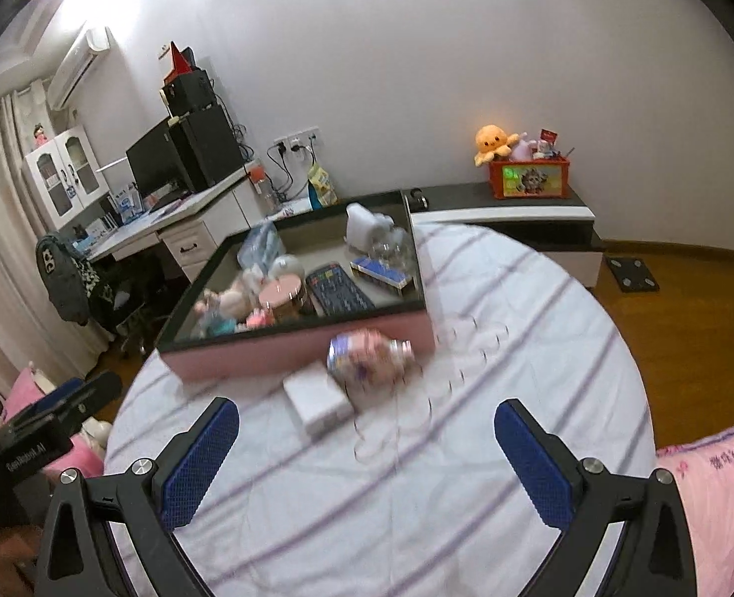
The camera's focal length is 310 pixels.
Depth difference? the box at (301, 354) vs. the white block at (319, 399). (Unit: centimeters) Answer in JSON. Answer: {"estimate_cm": 3.4}
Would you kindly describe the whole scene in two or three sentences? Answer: A rounded table with a striped white cover stands in a room with pale walls and a wooden floor. On it are a pink-sided, dark-rimmed tray of assorted small items, a small white box and a colourful shiny container, with two blue-padded gripper fingers in the foreground. Behind it are a desk with a monitor, a white cabinet with glass doors and a low unit holding a red box of toys.
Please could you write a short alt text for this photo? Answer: Two blue-padded gripper fingers reach over a covered table holding a tray of assorted items in a home room.
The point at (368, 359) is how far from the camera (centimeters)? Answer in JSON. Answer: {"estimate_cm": 21.2}
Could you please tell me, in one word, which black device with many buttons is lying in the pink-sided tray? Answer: Remote
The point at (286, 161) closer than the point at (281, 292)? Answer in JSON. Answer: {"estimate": false}
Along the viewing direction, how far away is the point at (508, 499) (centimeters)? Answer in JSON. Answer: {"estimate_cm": 14.0}
